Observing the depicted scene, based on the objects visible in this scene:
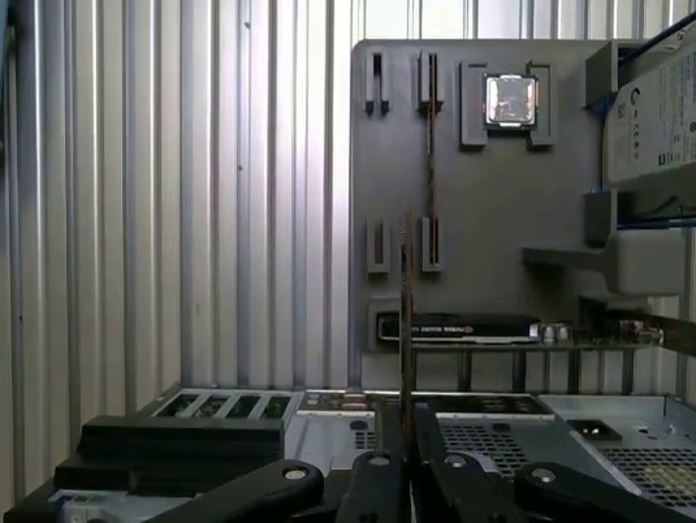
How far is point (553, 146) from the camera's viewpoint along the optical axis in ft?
1.139

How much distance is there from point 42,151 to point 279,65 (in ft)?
0.572

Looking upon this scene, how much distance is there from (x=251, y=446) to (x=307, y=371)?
13.9 cm

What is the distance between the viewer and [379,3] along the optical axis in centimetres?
35.3

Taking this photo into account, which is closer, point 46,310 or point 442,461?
point 442,461

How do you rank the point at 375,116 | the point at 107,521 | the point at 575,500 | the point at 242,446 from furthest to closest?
the point at 375,116
the point at 242,446
the point at 107,521
the point at 575,500

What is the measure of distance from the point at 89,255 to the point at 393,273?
212mm

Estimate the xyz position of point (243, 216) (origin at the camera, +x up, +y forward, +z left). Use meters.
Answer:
(0.031, 0.360, 0.072)

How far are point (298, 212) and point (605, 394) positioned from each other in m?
0.255

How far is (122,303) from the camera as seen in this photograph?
14.30 inches

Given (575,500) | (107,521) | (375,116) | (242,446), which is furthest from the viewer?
(375,116)

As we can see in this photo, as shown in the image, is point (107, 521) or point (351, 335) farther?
point (351, 335)

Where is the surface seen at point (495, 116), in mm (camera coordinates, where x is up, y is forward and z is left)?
(96, 336, -97)

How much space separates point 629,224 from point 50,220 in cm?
38.6

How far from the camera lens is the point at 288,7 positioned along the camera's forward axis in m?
0.355

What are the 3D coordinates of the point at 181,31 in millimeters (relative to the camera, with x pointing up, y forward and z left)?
(158, 357, 114)

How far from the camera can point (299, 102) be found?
14.04 inches

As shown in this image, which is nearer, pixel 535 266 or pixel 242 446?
pixel 242 446

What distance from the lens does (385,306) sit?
33.3 cm

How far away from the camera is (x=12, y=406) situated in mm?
368

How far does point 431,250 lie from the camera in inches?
13.24

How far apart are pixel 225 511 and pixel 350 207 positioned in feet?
0.909

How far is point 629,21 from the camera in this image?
1.145ft
